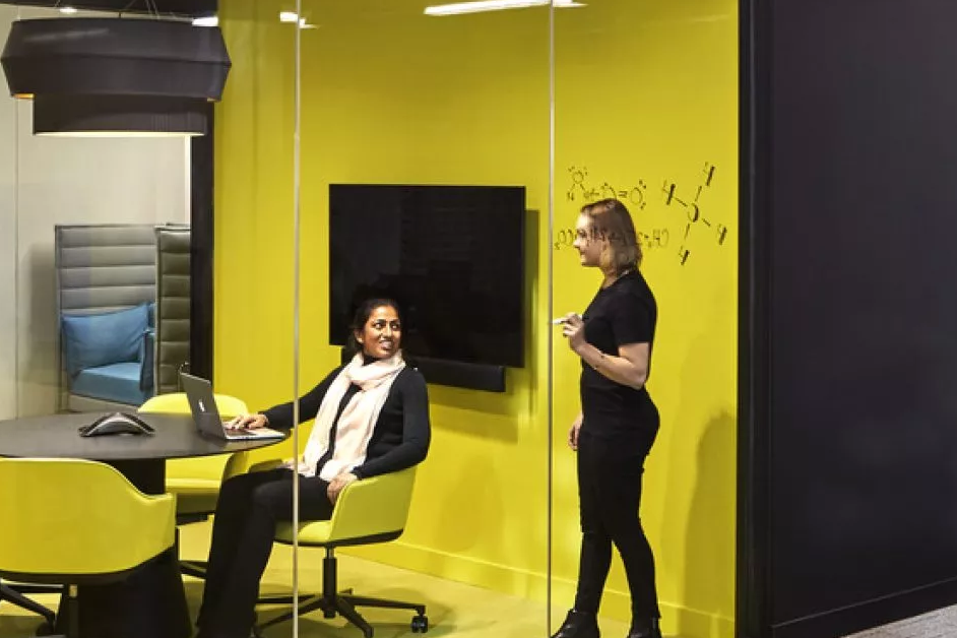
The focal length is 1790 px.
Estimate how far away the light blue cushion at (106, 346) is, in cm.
498.0
